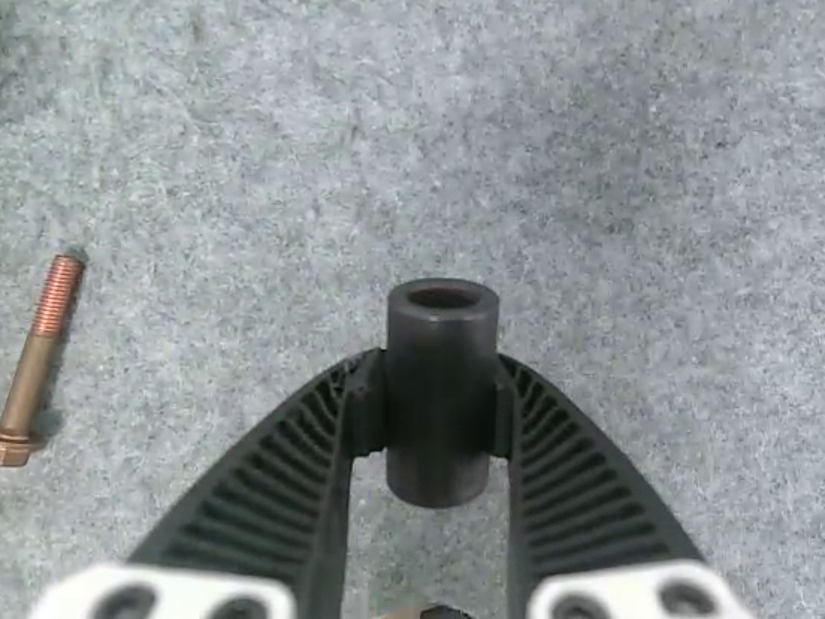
The true length of the held sleeve, not its pixel size, is 44mm.
The estimated depth of the held sleeve from the camera is 119mm.
The width across the held sleeve works out to 20mm.
